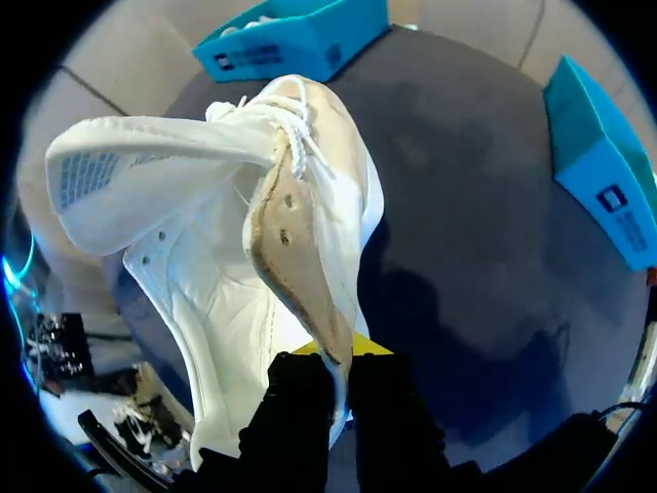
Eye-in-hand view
How much distance separates the camera from point <495, 114>? Answer in a sentence.
Point <495, 114> sits about 23.0 centimetres away.

Point <482, 283> vs point <279, 73>, which is nearer the lens? Answer in a sentence.
It's point <482, 283>.

Is point <177, 358> at less than 49 centimetres from the camera? Write 1 for yes and 0 for no.
1

Estimate the camera's range to point <462, 321>. Tell me briefly.
Approximately 20.4 centimetres.

Camera distance of point <499, 233>? Answer in a sentence.
It's 20.9 centimetres away.

Point <400, 207>: more than 40 centimetres from the lens or not? Write 1 for yes and 0 for no.
0

